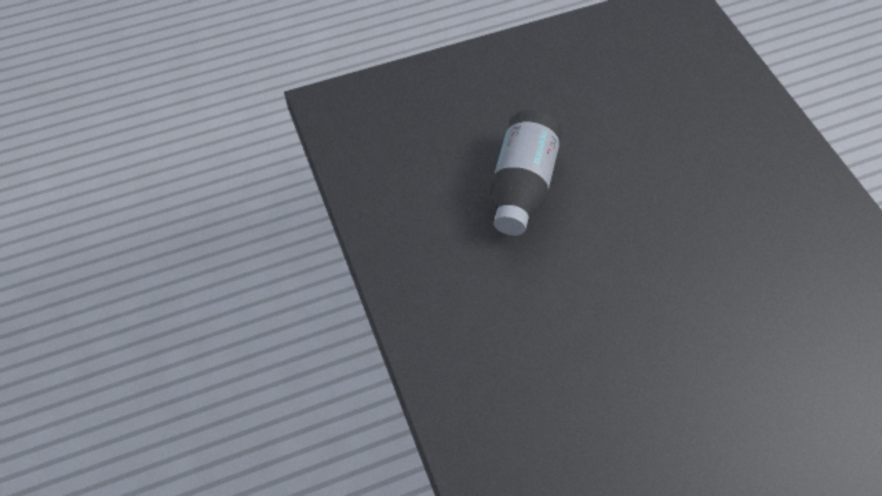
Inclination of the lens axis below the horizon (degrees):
59 degrees
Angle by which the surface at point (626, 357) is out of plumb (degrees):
90 degrees
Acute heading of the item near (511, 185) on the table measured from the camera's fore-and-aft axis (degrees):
14 degrees
